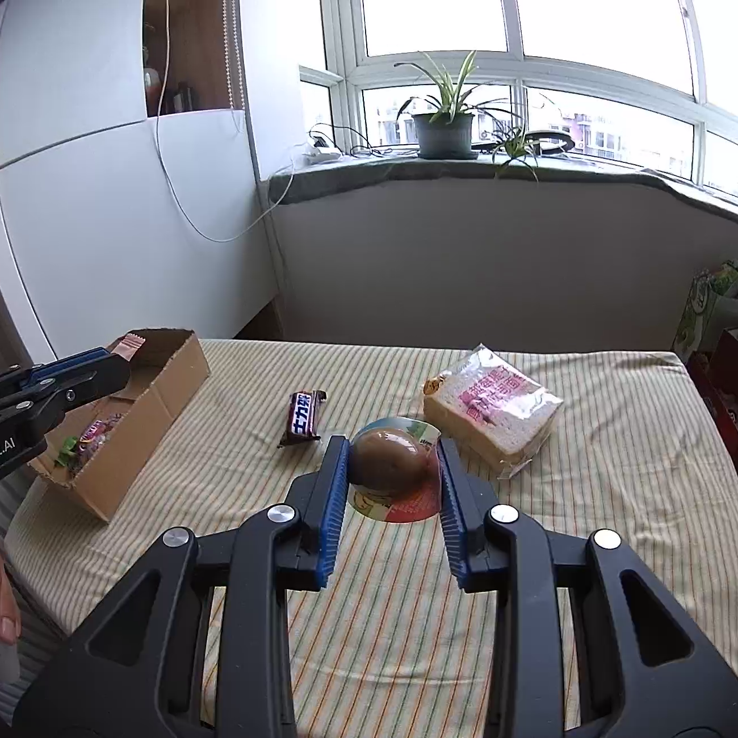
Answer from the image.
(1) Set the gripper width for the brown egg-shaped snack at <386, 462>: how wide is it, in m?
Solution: 0.025 m.
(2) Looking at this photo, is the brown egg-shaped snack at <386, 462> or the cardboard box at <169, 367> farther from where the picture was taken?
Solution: The cardboard box.
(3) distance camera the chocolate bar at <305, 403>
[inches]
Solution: 13.1 in.
